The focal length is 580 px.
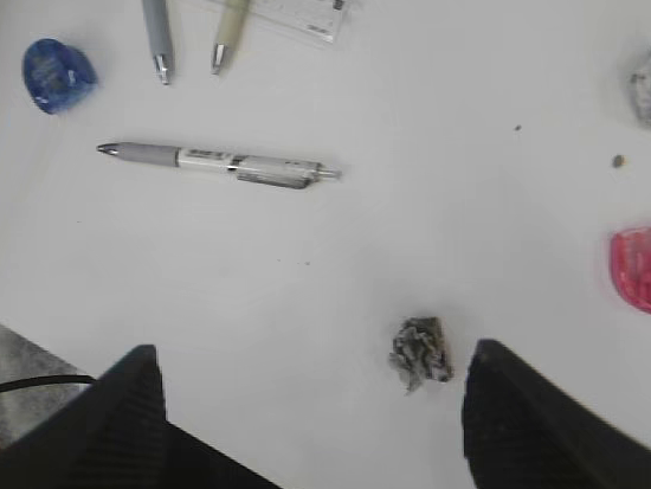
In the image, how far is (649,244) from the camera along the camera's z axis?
27.2 centimetres

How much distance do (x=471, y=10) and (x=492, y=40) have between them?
20 millimetres

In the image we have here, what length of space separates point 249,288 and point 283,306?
2.3cm

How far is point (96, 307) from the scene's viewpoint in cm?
36.2

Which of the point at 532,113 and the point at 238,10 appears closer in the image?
the point at 532,113

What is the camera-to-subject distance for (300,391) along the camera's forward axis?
332mm

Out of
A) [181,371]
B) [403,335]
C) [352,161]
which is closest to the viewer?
[403,335]

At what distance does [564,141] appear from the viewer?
0.29 m

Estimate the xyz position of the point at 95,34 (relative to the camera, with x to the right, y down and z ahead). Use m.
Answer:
(-0.142, -0.129, 0.357)

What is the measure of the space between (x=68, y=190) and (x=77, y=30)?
0.10 m

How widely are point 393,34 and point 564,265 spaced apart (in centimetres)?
15.0

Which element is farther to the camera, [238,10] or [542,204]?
[238,10]

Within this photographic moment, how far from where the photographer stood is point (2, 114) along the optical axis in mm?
375

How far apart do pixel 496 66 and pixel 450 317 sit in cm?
13.2

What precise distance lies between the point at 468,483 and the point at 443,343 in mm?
76

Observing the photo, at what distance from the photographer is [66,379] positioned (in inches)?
15.40

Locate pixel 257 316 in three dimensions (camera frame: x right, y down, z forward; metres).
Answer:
(-0.039, 0.042, 0.336)

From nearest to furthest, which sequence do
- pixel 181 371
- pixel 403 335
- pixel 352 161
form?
pixel 403 335 < pixel 352 161 < pixel 181 371

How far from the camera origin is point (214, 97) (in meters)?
0.34

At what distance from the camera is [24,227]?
0.37 m

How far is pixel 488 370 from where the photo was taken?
10.5 centimetres

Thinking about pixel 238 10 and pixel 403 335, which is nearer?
pixel 403 335

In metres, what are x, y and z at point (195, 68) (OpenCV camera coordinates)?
(-0.076, -0.104, 0.341)
